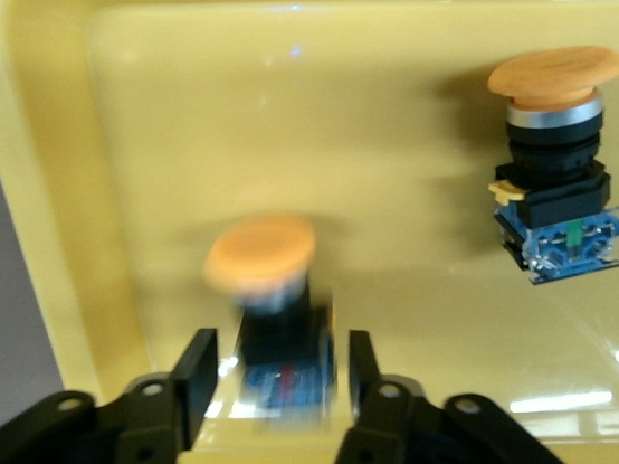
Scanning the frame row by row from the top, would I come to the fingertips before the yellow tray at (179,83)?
no
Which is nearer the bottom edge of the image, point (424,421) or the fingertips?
point (424,421)
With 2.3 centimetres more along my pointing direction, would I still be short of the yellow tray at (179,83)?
no
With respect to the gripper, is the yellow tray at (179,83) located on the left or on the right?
left
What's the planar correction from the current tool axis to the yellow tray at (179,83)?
left by 4.0 centimetres / up by 10.2 centimetres
